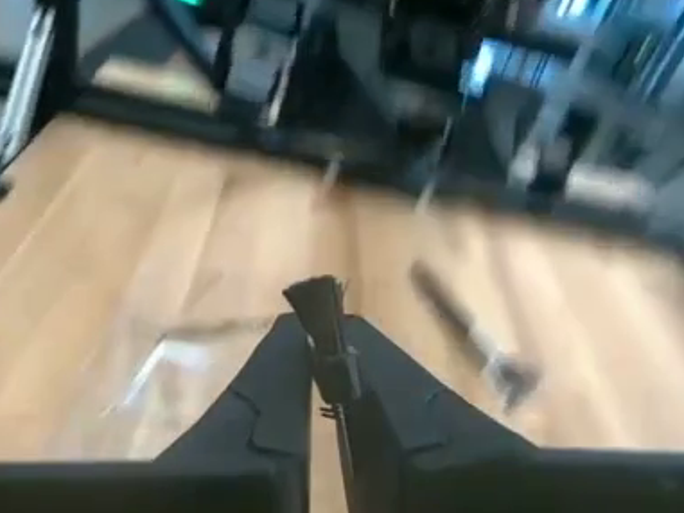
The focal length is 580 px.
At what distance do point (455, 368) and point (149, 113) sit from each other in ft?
1.346

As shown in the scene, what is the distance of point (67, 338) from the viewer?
1.215 ft

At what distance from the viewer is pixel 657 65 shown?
3.853 m

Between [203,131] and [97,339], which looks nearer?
[97,339]

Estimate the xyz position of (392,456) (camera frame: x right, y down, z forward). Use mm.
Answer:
(5, 23, 69)

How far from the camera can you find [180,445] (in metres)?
0.060

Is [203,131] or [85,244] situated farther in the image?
[203,131]

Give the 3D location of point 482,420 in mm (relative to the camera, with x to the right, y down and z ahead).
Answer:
(16, 19, 71)

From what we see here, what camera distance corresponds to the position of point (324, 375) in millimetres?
91

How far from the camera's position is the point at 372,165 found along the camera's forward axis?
0.648 metres

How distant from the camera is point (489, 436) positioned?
0.067 m

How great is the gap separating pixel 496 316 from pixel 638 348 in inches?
5.11

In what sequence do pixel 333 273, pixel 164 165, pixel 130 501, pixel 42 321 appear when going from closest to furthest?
pixel 130 501
pixel 42 321
pixel 333 273
pixel 164 165

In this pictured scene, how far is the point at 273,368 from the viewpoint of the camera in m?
0.081

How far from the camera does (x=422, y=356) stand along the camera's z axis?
460 millimetres

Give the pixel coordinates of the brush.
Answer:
(318, 300)

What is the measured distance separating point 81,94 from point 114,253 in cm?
25.7

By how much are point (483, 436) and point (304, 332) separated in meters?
0.038
